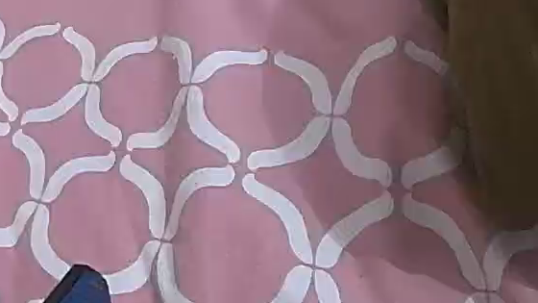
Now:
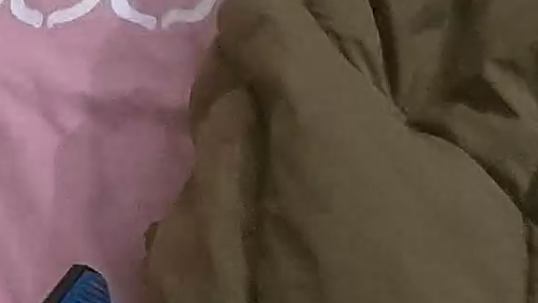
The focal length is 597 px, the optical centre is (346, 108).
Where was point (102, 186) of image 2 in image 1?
out of view
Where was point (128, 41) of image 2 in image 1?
out of view
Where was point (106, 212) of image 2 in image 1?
out of view
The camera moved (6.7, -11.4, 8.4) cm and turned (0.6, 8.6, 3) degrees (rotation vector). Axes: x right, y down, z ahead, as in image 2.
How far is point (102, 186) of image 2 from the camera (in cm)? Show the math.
Match in image 1: out of view, so can't triangulate
Estimated depth ≈ 22.2 cm
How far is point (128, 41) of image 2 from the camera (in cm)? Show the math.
Match in image 1: out of view, so can't triangulate
Estimated depth ≈ 26.6 cm
